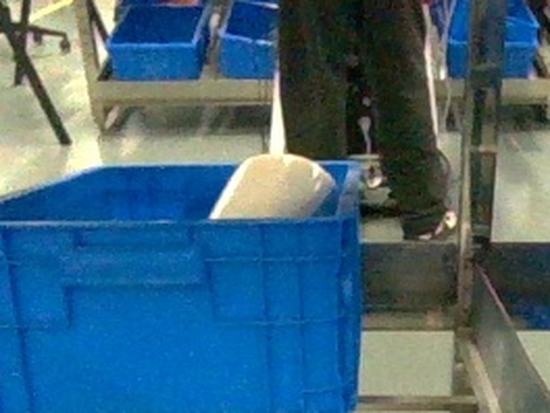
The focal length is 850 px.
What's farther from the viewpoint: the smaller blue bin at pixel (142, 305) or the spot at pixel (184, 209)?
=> The spot at pixel (184, 209)
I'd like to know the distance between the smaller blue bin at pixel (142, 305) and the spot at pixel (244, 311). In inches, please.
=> 3.0 inches
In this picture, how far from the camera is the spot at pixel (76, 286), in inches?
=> 25.4 inches
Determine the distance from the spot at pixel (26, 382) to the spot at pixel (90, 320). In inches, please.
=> 3.0 inches
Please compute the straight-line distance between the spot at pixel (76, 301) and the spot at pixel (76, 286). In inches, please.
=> 0.5 inches
